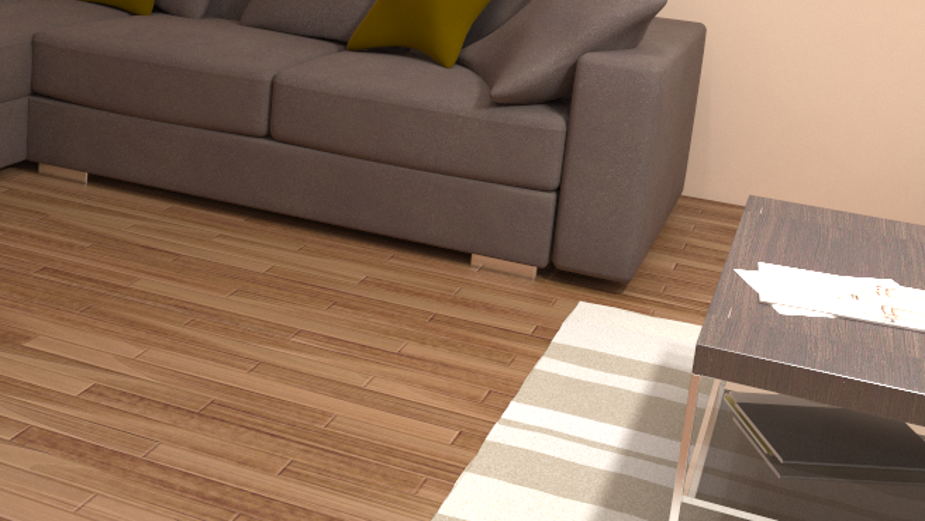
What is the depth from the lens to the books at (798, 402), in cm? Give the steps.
Edge pixels: (725, 396), (894, 421)
Real size across the line of sight ≈ 34.5 cm
Size in pixels = √((894 - 725)² + (421 - 396)²) = 171 px
Focal length ≈ 1250 px
Depth = focal length × real size / size in pixels = 1250 × 34.5 / 171 = 252.2 cm
